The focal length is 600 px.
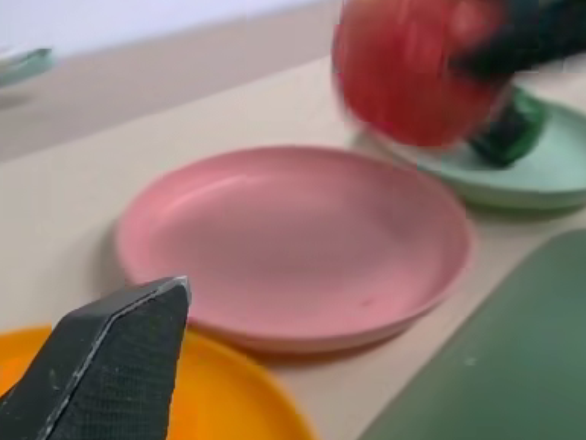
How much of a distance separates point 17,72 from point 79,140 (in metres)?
0.101

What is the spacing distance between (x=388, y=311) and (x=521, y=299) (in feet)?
0.244

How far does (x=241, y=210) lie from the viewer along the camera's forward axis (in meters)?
0.385

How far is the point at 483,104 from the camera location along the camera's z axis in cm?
23.2

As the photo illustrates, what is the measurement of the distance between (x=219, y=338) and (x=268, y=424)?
55 mm

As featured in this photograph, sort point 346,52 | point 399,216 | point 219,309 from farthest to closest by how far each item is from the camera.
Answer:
point 399,216
point 219,309
point 346,52

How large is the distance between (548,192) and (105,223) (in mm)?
283

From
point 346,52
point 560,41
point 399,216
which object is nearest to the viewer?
point 560,41

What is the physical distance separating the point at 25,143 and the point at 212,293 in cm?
26.3

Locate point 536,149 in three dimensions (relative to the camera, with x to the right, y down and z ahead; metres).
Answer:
(0.197, -0.057, 0.474)

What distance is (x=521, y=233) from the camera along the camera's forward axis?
37.1cm

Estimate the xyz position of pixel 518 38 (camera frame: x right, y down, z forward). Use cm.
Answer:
(8.0, -6.4, 21.0)

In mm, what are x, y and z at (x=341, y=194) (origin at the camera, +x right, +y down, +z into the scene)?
(33, -17, 404)

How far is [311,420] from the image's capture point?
243 millimetres

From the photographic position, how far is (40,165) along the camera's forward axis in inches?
18.02

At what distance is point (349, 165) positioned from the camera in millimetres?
415

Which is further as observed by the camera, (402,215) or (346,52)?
(402,215)

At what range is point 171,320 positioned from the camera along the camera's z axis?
93mm

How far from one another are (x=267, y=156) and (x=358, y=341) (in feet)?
0.605

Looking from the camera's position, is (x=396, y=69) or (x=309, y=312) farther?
(x=309, y=312)

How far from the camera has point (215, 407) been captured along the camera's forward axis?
0.242 meters

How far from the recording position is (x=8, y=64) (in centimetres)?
53.3

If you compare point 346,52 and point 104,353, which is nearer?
point 104,353
